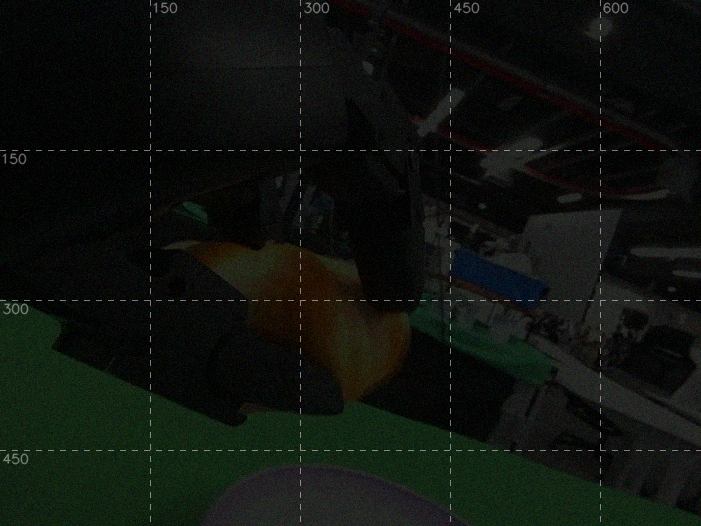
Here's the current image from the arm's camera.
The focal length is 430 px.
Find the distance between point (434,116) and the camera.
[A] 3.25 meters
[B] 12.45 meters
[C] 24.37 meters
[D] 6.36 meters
[D]
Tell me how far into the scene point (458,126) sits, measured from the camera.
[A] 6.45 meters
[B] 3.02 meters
[A]
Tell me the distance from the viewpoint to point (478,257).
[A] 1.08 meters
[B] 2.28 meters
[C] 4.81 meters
[A]
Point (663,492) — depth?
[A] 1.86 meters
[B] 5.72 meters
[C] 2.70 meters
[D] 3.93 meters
[A]
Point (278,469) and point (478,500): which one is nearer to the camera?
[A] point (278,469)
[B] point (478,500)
[A]
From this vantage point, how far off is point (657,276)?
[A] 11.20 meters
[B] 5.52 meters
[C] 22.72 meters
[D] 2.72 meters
[B]
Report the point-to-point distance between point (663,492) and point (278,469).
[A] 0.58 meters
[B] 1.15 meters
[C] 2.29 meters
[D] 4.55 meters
[C]
